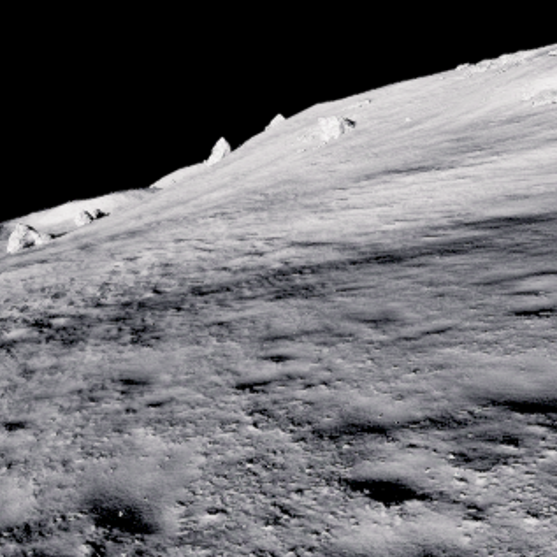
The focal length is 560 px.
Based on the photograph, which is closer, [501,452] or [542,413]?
[501,452]

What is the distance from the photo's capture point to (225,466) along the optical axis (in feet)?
18.2

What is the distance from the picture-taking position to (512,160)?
2695 centimetres

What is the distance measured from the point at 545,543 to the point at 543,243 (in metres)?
10.1

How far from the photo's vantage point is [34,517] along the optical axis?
5.17 m

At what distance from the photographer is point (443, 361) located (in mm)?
7276

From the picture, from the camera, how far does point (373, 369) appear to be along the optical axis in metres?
7.43

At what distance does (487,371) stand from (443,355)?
80 cm

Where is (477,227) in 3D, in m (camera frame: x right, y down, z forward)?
(5.34, -1.31, 16.57)

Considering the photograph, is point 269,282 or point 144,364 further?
point 269,282

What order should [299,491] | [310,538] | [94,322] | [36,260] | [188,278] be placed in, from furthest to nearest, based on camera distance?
[36,260], [188,278], [94,322], [299,491], [310,538]

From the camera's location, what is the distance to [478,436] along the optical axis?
17.4ft

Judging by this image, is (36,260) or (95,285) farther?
(36,260)

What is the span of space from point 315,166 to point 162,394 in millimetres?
40702

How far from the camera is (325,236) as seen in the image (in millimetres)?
21019

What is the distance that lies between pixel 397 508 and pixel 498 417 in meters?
1.71

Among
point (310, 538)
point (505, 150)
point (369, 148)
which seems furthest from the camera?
point (369, 148)

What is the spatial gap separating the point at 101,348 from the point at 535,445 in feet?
29.6

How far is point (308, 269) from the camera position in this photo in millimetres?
15820

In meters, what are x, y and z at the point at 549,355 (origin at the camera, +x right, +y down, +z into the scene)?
(3.02, 0.92, 6.84)

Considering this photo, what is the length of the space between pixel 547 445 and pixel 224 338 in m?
6.43

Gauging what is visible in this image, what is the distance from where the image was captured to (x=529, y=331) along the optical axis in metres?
7.75

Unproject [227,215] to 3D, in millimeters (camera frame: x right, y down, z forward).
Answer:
(-3363, -3773, 35021)
